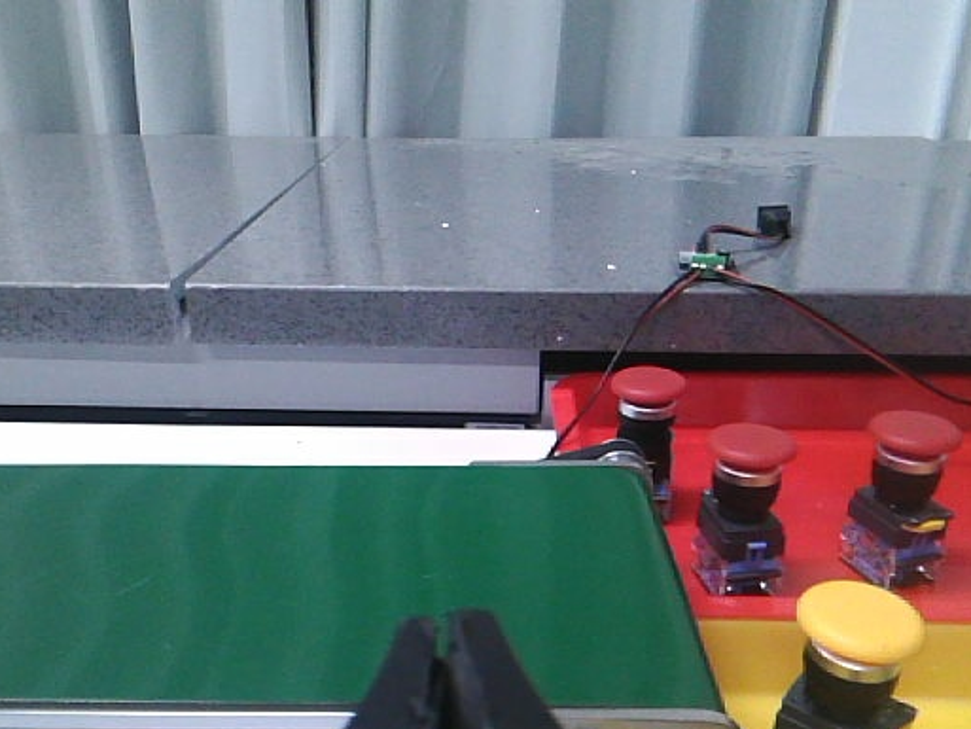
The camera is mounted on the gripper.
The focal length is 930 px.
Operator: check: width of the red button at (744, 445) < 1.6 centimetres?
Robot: Nope
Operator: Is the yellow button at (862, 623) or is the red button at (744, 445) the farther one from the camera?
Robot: The red button
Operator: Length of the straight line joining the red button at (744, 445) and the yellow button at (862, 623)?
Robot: Around 12.2 centimetres
